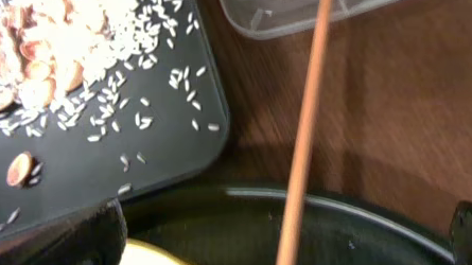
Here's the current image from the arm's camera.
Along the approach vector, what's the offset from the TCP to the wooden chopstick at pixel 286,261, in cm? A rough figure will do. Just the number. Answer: 3
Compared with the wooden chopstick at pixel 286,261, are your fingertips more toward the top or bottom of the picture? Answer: top
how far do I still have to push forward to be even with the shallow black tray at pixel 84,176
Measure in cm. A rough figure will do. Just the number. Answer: 8
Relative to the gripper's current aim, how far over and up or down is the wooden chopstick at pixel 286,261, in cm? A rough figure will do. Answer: right by 0 / down by 6
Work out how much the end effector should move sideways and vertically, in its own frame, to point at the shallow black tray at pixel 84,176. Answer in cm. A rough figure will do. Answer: left by 11 / down by 5
